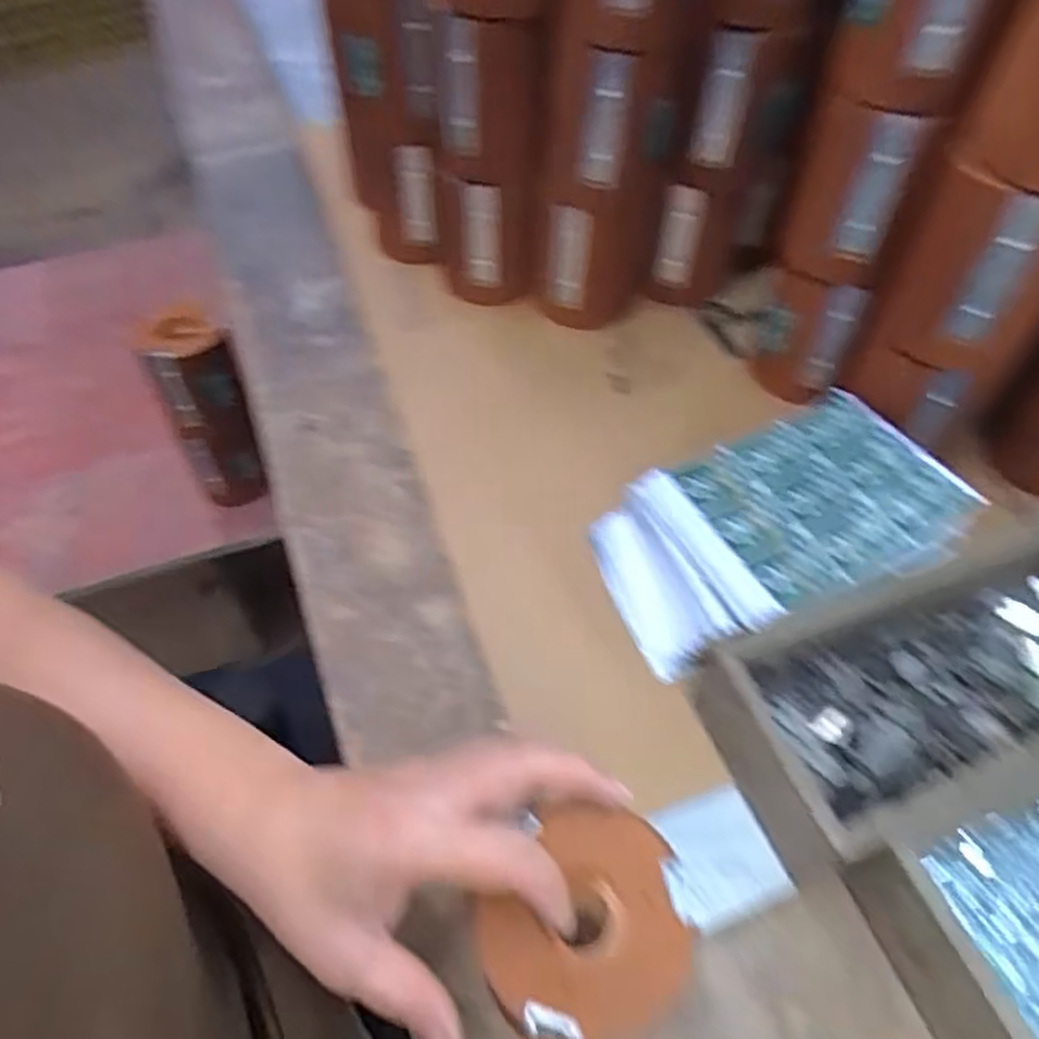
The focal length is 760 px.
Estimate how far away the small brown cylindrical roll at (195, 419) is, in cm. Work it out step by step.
Endpoints: (167, 311), (255, 501)
Physical size ≈ 19.9 cm
Size in pixels = √((255 − 167)² + (501 − 311)²) = 209 px
Distance = focal length × physical size ÷ size in pixels = 760 × 19.9 ÷ 209 = 72.4 cm
